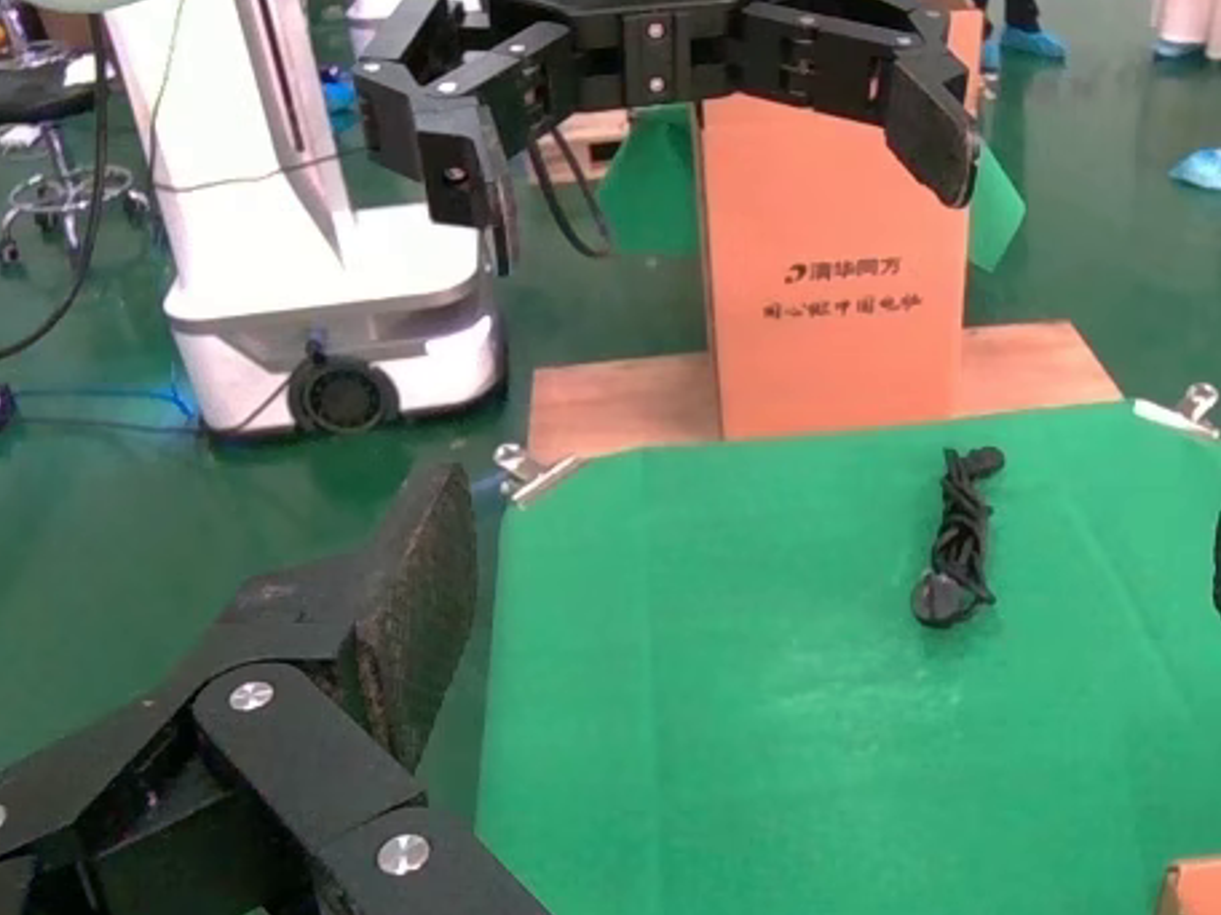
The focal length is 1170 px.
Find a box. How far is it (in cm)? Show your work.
Position in the image: (831, 239)
Endpoints: (706, 268), (965, 259)
Apparent size = √((965 − 706)² + (268 − 259)²) = 259 px
Physical size ≈ 30.2 cm
Depth = focal length × physical size / apparent size = 1170 × 30.2 / 259 = 136.4 cm
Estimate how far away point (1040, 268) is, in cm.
226.5
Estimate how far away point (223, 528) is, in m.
1.614
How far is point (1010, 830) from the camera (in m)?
0.688
